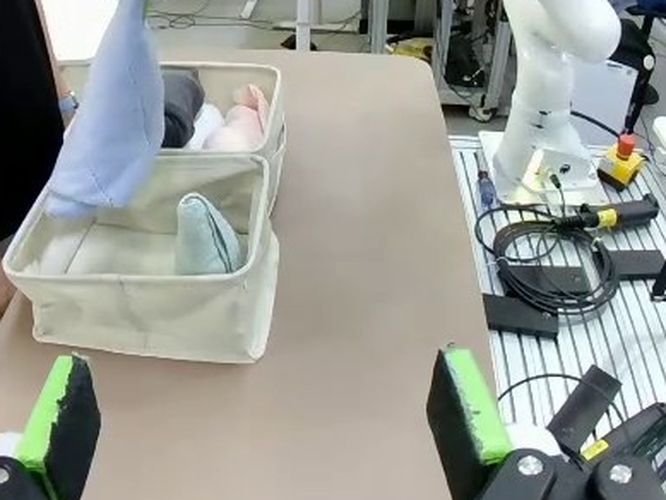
* **the spot at pixel (625, 327) vs the spot at pixel (348, 360) farther:** spot at pixel (625, 327)
* **the spot at pixel (67, 160) depth value (inches):** 22
* **distant one of the spot at pixel (351, 488), the spot at pixel (639, 266):** spot at pixel (639, 266)
* **the spot at pixel (588, 98) depth (from camera) (inches):** 95
* **the spot at pixel (588, 98) to the spot at pixel (351, 488) dist (inches):** 90
* **the spot at pixel (254, 262) camera distance (inches):** 24
